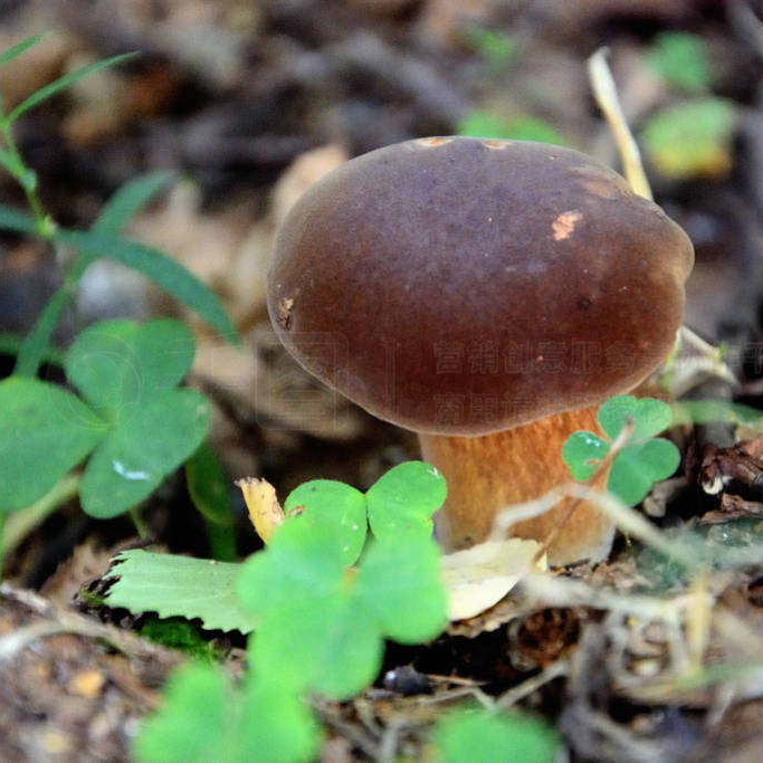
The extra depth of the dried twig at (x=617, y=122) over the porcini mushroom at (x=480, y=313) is 3.7cm.
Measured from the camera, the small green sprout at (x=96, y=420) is 14.8cm away.
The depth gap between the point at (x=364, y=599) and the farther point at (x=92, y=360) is 4.9cm.
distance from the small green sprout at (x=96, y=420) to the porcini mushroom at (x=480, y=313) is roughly 5.1cm
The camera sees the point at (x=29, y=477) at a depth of 14.3cm.
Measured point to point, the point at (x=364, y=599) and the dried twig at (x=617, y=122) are 8.0cm apart.
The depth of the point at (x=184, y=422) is 14.6cm.
